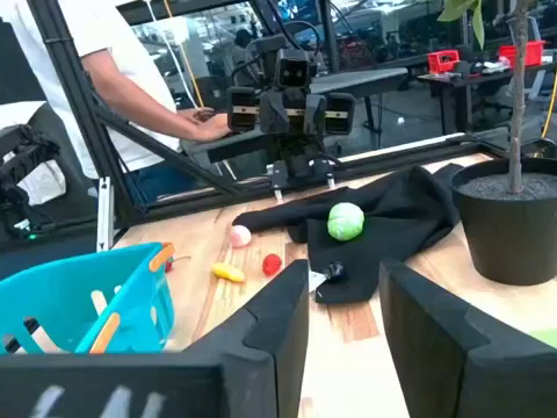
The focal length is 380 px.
Direction to move the gripper sideways, toward the black cloth at <405, 202>: right.
From the black cloth at <405, 202>, the spot where the lime-green ball at <346, 214> is lies, in the camera's frame, 87 mm to the left, 16 mm down and 32 mm back.
